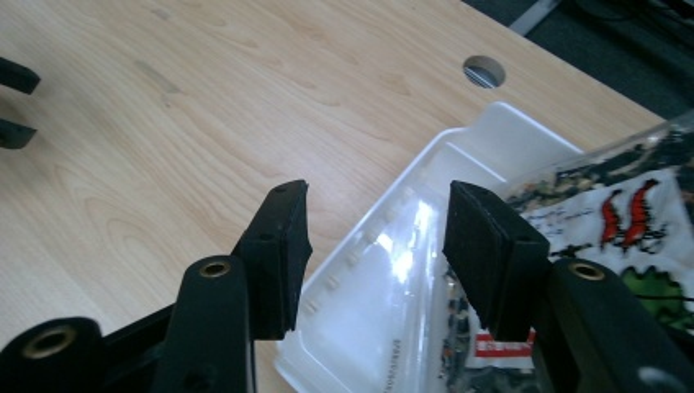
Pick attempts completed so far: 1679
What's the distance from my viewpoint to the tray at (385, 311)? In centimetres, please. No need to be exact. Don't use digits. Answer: Twenty-eight centimetres.
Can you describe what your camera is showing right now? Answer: My black gripper fingers are over a white plastic tray on a light wooden table, with a printed clear plastic bag lying at the tray's right side.
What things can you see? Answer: I see a white tray, a printed plastic bag, a wooden table with a round hole, and black gripper fingers.
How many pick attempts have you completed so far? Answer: 1679 pick attempts
